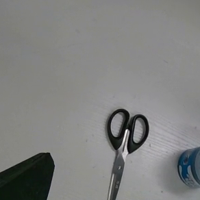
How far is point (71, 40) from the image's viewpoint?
424 millimetres

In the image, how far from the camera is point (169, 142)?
40.9 centimetres

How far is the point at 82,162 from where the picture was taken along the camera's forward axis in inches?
14.73

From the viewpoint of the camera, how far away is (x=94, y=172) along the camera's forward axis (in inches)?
14.68

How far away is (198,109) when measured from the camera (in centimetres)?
43.7

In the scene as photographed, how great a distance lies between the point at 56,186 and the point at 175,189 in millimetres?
176

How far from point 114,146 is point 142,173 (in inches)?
2.30

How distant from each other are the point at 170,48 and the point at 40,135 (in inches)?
10.09

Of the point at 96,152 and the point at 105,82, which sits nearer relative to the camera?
the point at 96,152

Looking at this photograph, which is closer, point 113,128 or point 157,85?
point 113,128

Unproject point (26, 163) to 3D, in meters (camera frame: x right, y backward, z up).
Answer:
(-0.034, -0.128, -0.030)

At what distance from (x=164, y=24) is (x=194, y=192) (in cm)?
29.0

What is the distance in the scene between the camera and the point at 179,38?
46.8 cm

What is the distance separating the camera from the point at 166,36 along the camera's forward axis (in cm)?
46.3

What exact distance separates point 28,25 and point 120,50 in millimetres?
139

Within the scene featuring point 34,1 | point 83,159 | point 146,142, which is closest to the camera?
point 83,159

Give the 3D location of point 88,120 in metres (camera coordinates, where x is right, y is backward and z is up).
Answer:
(-0.016, -0.393, -0.031)

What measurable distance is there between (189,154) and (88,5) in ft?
0.922

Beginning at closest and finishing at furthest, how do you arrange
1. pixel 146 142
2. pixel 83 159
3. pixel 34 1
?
pixel 83 159
pixel 146 142
pixel 34 1

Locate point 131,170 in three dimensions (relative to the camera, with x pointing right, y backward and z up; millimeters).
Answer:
(46, -385, -103)

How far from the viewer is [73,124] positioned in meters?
0.387

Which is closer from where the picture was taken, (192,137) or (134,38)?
(192,137)

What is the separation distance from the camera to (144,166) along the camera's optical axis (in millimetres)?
390
